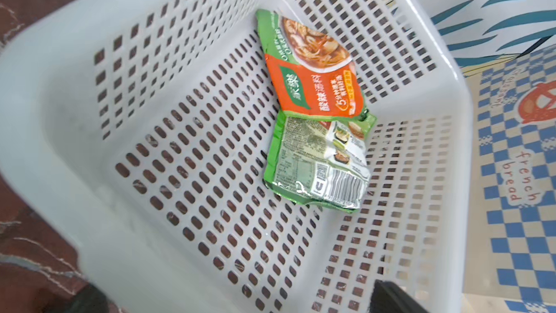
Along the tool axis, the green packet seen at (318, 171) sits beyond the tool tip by 0.16 m.
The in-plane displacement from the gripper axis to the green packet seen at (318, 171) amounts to 0.08 m to the right and 0.06 m down.
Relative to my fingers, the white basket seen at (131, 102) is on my left.
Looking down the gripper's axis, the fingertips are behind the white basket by 0.11 m.
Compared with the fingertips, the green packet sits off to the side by 0.08 m to the right.
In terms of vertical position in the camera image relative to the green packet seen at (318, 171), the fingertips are further down.
